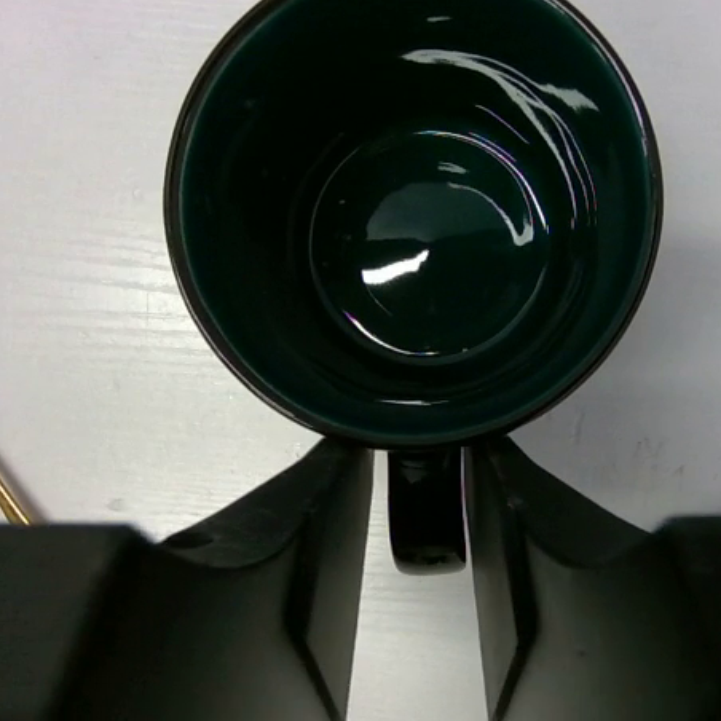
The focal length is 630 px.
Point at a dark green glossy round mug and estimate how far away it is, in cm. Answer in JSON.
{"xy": [415, 177], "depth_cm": 16.3}
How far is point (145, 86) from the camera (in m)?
0.199
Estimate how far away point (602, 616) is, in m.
0.044
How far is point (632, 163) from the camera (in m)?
0.119
